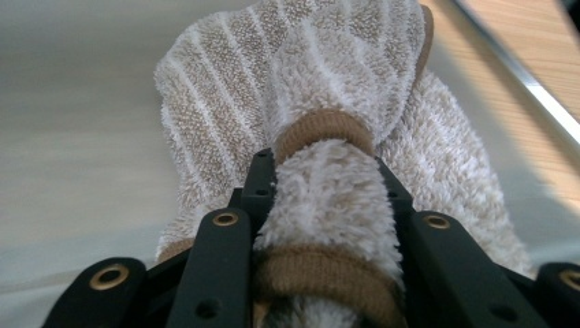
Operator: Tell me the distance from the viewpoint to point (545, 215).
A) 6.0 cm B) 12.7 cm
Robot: B
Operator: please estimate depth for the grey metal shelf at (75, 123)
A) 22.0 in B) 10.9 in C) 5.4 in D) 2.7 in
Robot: C
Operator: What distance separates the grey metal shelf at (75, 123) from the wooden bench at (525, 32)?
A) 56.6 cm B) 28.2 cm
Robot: B
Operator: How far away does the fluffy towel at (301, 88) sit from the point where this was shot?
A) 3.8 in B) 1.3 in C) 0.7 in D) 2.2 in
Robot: A
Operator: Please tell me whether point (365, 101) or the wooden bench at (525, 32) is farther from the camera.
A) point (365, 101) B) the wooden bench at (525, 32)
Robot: B
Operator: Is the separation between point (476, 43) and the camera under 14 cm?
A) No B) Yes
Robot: A
